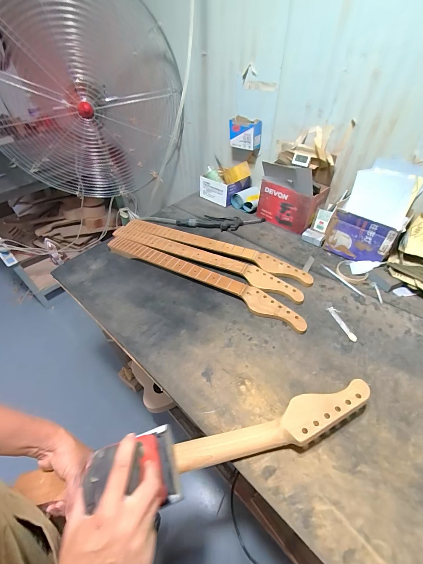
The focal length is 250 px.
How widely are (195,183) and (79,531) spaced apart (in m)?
1.329

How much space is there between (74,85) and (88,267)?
620 millimetres

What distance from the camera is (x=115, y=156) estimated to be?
111.7 cm

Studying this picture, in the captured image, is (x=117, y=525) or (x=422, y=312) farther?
(x=422, y=312)

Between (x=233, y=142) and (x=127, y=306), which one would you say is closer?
(x=127, y=306)

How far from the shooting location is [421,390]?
19.80 inches

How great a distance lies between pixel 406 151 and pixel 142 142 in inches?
37.76

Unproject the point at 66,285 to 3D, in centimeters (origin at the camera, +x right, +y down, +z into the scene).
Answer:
(-42.3, 1.1, 73.2)

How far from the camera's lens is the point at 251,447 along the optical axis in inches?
16.73

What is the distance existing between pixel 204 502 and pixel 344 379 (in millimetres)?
937

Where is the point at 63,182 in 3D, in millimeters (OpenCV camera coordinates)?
(-680, -457, 1147)

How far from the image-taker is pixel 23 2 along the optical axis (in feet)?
2.170

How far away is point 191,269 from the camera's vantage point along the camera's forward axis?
0.718m

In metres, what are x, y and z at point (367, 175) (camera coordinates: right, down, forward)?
(0.468, -0.319, 0.750)

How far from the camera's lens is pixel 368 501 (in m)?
0.390

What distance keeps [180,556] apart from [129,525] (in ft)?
3.155

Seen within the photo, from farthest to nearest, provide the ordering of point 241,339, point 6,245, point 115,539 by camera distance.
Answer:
point 6,245 > point 241,339 > point 115,539

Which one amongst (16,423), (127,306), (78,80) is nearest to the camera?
(16,423)

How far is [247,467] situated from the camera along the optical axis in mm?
427

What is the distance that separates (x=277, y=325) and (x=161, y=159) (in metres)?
1.037

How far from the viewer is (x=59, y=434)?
1.426 ft

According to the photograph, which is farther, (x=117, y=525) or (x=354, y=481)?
(x=354, y=481)

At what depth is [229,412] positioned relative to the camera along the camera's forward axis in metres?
0.485
